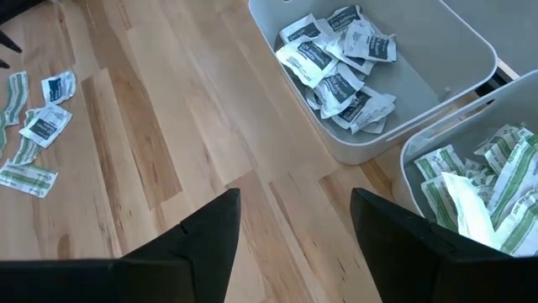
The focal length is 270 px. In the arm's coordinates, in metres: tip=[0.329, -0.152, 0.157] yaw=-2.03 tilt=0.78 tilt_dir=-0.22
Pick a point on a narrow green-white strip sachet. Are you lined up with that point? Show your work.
Narrow green-white strip sachet: at (27, 178)
Going straight down, the gripper lands at: (324, 236)
Error right in the picture ≈ -0.375 m
Error up in the picture ≈ 0.077 m
Picture right, in the arm's axes = (cos(yaw), sin(yaw)) = (cos(-2.03), sin(-2.03)) = (-0.443, -0.896)
Picture up, in the arm's axes = (-sin(yaw), cos(yaw)) = (0.896, -0.443)
Move = error right × picture right + error up × picture up = -0.375 × (-0.443, -0.896) + 0.077 × (0.896, -0.443) = (0.235, 0.302) m
New position = tip + move = (0.329, -0.152) + (0.235, 0.302) = (0.564, 0.150) m
Distance to move = √(0.235² + 0.302²) = 0.383 m
Lined up (within 0.02 m)? 0.383 ≥ 0.02, so no
